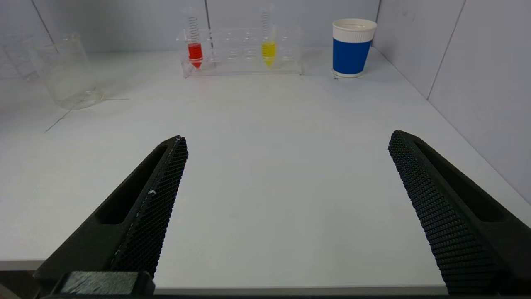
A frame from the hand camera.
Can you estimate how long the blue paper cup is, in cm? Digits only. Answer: 11.1
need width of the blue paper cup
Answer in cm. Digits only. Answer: 6.2
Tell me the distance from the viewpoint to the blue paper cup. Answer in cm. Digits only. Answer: 45.7
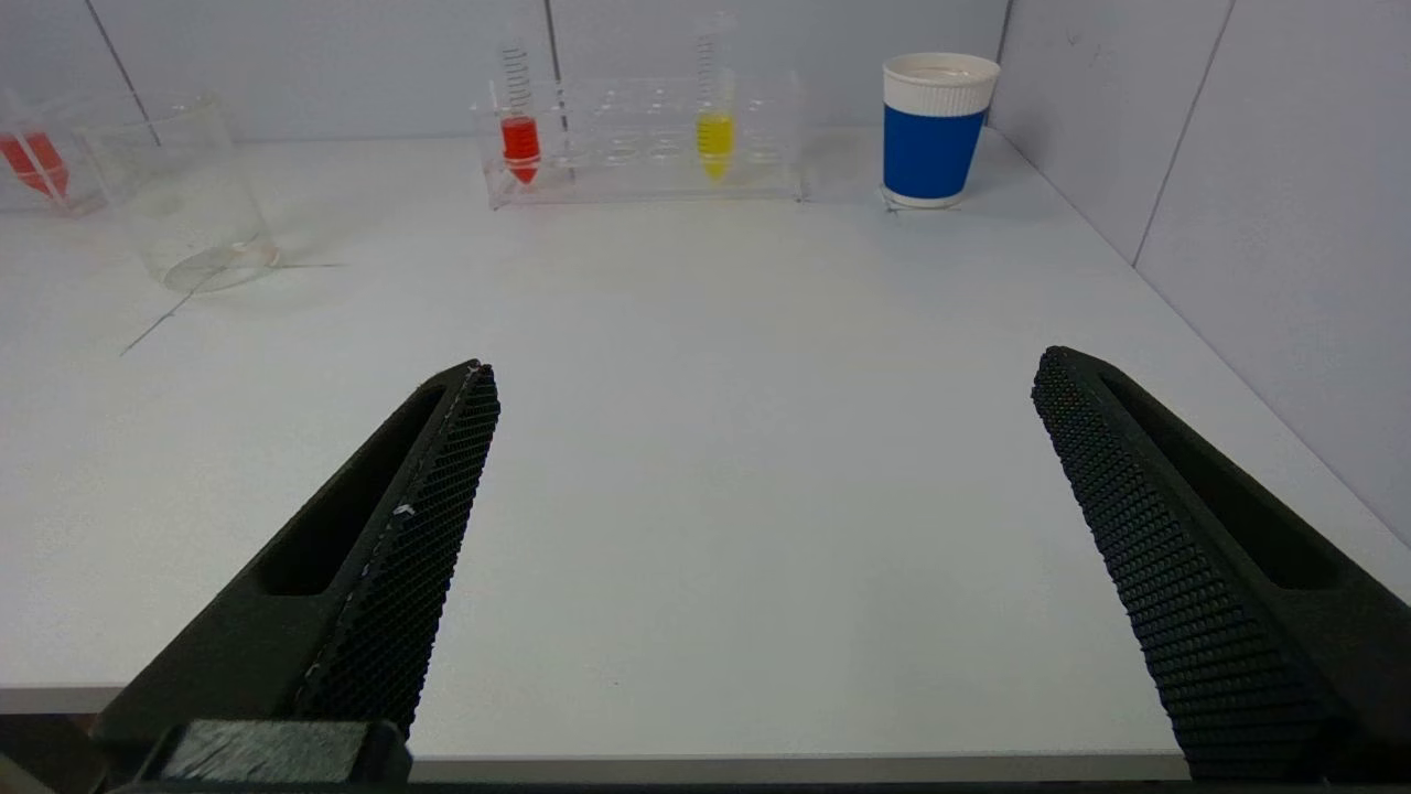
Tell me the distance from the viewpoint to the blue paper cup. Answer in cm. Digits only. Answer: 46.0
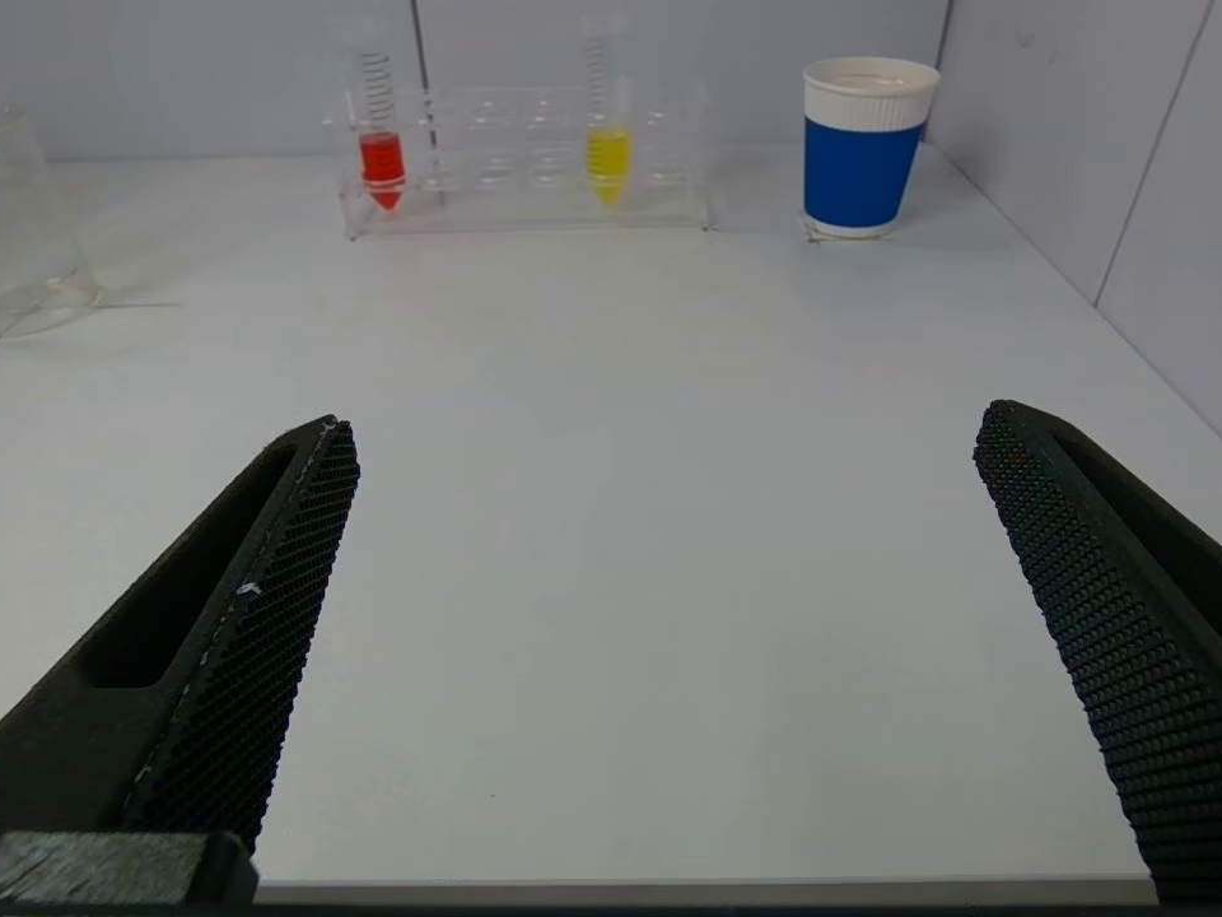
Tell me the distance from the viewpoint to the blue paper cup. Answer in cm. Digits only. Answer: 45.6
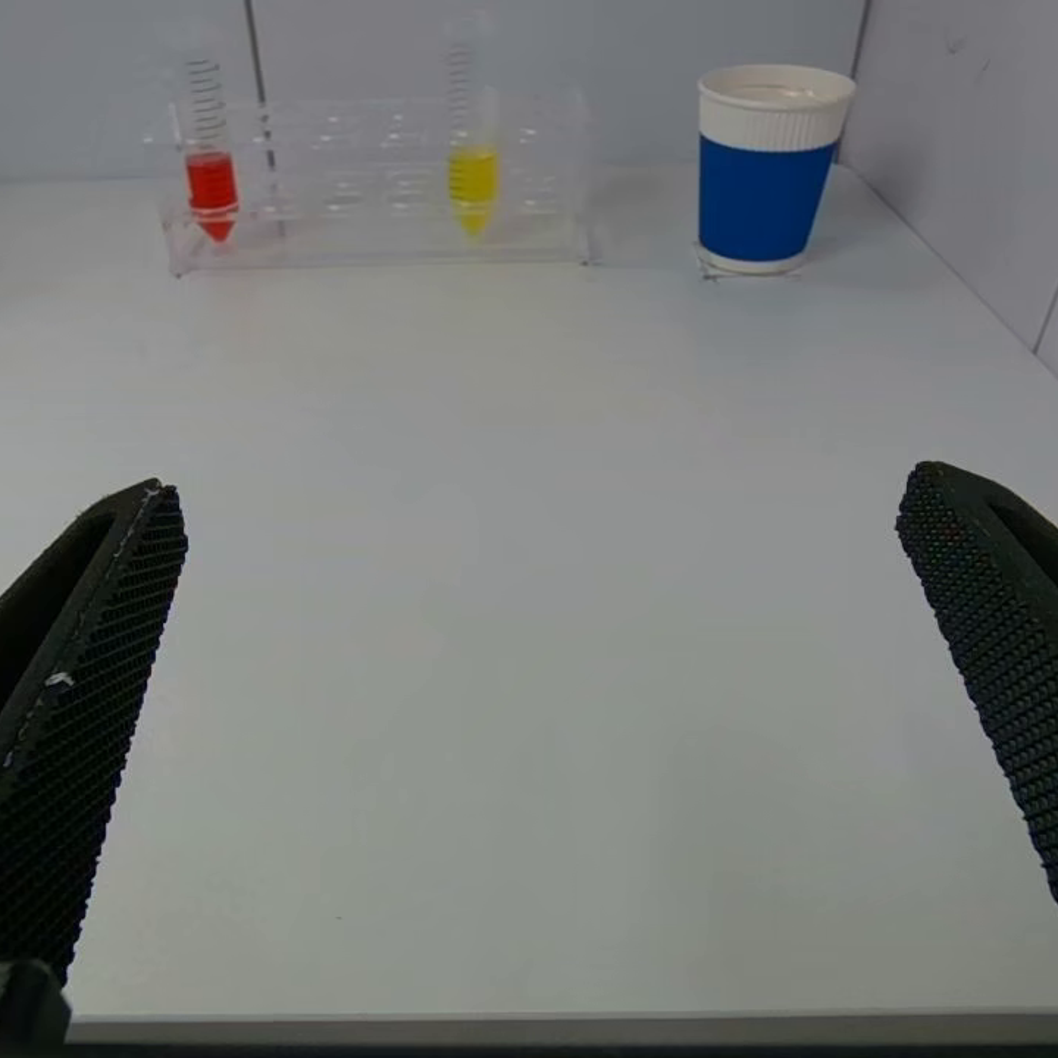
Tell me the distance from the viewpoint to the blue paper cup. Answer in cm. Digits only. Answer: 45.7
